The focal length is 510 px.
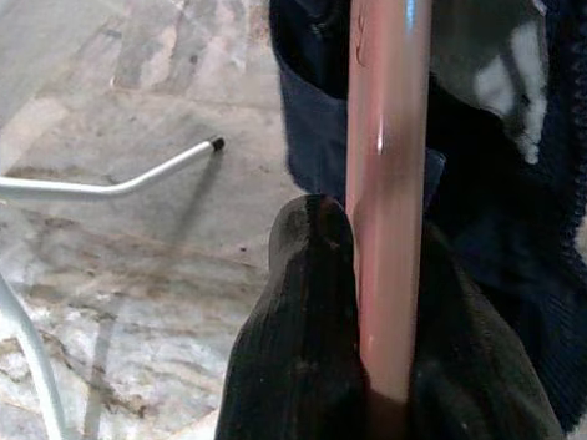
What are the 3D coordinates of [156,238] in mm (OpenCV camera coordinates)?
(-238, 32, 906)

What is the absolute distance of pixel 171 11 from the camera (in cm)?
118.1

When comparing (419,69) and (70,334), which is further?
(70,334)

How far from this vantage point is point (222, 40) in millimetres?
1098

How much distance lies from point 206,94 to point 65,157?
309 mm

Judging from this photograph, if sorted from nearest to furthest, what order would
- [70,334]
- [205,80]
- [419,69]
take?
[419,69]
[70,334]
[205,80]

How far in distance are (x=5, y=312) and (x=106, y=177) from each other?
36.9 cm

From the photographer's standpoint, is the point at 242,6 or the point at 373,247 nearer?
the point at 373,247

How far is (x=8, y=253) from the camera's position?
3.170 ft

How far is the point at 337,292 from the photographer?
6.6 cm

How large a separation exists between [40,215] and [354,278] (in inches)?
41.04

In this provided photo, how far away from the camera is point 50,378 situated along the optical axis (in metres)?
0.74

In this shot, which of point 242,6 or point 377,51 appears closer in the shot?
point 377,51

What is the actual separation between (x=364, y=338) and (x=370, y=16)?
0.04 meters

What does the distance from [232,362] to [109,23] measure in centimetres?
132.3

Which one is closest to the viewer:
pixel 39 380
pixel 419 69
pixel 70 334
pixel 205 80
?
pixel 419 69

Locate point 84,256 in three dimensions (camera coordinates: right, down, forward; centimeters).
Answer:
(-36.9, 6.3, 92.5)

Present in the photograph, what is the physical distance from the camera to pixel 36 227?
0.98 meters

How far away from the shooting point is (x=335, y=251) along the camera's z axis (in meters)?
0.07

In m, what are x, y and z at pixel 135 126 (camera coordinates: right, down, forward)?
(-0.317, -0.189, 1.035)

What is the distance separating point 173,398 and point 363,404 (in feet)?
2.56

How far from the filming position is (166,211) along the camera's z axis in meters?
0.93

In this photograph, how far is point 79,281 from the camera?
2.971ft
